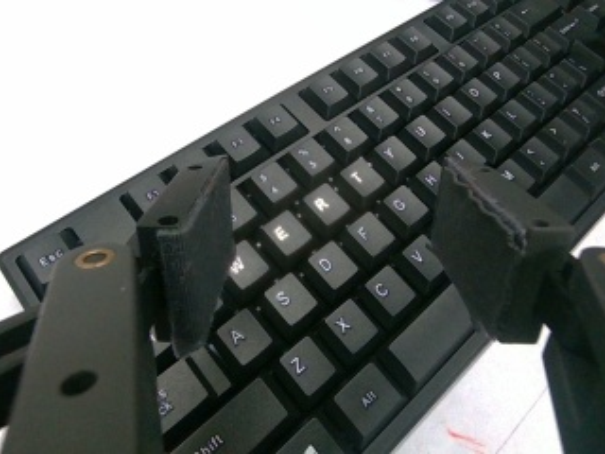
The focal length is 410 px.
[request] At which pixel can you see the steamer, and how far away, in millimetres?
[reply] This photo doesn't show any steamer.
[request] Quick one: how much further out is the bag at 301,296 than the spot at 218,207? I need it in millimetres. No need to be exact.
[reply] No bag in view, so I can't say.
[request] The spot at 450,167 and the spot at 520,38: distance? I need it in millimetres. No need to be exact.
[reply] 152 mm or so.
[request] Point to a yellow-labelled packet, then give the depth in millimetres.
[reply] The camera can't see the yellow-labelled packet from here.
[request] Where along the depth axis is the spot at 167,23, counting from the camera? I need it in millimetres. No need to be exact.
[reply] 216 mm, roughly.
